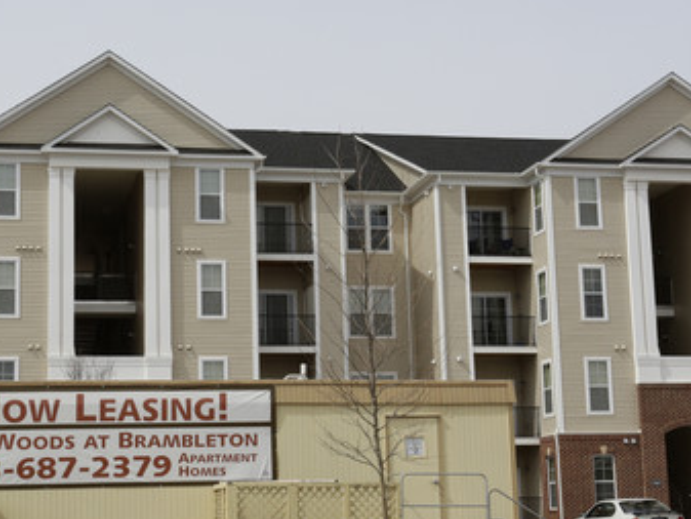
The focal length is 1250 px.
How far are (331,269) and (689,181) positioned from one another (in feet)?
42.4

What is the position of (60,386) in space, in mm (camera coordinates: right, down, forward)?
(-4931, 2198, 21320)

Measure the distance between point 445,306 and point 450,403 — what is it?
21.3m

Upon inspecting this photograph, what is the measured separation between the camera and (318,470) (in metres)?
22.2

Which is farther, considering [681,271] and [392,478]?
[681,271]

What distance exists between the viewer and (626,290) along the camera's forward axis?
43715mm

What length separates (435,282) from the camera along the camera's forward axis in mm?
44696

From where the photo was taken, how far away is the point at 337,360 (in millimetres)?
42921

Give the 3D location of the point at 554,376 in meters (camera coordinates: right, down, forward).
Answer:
(7.04, 3.95, 42.65)

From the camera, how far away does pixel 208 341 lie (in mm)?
40501

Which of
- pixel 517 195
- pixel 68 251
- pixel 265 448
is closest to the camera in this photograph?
pixel 265 448

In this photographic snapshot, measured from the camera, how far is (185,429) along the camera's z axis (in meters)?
21.7

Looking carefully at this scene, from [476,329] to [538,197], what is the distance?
5168 mm

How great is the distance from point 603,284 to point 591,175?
380cm

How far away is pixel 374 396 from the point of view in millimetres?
19151

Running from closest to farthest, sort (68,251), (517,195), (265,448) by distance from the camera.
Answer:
(265,448) < (68,251) < (517,195)

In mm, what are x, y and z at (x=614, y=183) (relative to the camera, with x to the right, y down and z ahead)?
(9303, -2620, 44328)

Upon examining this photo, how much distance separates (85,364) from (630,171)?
19.7 meters

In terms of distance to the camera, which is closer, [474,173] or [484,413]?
[484,413]

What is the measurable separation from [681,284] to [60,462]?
3052 centimetres

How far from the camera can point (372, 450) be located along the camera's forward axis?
73.2 feet

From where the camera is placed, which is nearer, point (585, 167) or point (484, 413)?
point (484, 413)

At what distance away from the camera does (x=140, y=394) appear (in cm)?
2155
